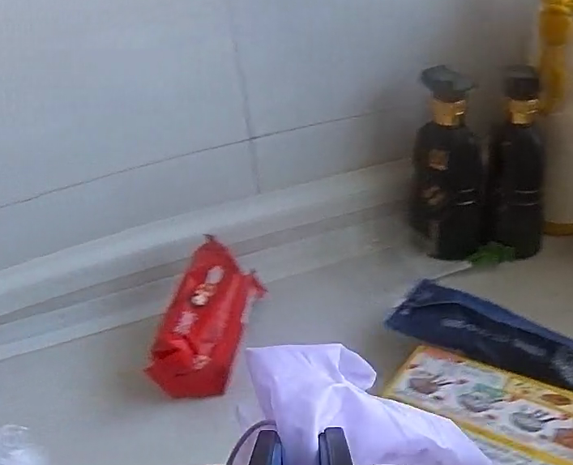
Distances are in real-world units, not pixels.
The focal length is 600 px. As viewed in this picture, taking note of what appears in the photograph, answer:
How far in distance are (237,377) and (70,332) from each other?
0.15m

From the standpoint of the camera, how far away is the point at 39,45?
1.240 ft

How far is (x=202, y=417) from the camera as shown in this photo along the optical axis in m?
0.37

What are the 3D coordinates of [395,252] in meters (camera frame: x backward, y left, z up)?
(-0.509, -0.094, -0.016)

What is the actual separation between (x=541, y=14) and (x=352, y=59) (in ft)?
0.50

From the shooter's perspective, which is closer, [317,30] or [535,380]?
[535,380]

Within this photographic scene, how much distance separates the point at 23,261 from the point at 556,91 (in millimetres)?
438

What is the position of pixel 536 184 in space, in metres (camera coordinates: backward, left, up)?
(-0.451, -0.198, 0.042)

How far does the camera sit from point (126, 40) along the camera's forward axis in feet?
1.31

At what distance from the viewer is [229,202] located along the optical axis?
1.588 feet

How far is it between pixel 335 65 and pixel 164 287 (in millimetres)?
223

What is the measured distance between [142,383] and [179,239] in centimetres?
11.9

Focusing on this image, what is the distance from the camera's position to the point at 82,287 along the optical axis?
45.6 centimetres

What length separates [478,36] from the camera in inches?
18.90

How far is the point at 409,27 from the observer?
459 millimetres

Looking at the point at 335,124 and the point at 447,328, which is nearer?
the point at 447,328

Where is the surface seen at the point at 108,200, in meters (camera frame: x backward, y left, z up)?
(-0.449, 0.137, 0.027)

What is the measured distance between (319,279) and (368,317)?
6.2 cm

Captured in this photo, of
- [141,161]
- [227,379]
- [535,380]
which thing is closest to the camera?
[535,380]

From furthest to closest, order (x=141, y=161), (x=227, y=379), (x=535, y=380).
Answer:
(x=141, y=161) > (x=227, y=379) > (x=535, y=380)

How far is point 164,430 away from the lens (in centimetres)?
36.4

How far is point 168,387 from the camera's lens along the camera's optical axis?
0.38 metres
